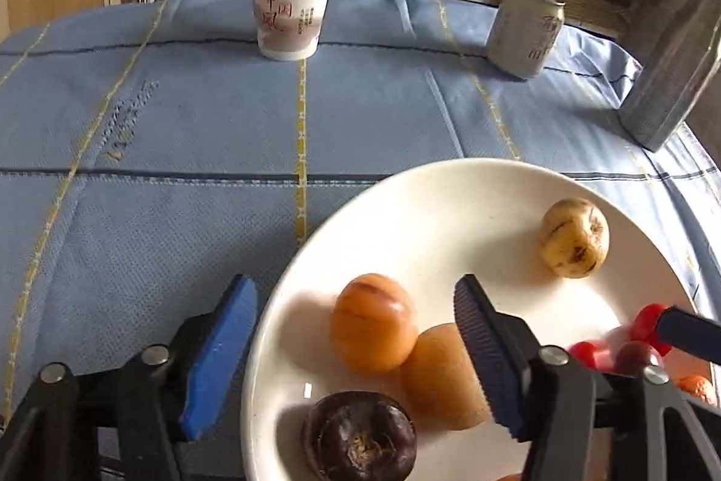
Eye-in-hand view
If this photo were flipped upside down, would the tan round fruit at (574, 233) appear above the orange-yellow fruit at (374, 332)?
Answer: No
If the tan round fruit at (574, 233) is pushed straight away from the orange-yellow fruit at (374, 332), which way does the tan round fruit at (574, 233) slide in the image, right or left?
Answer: Right
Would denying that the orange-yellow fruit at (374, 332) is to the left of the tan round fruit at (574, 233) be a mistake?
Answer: Yes
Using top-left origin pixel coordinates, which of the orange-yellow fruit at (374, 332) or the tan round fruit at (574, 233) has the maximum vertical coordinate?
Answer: The orange-yellow fruit
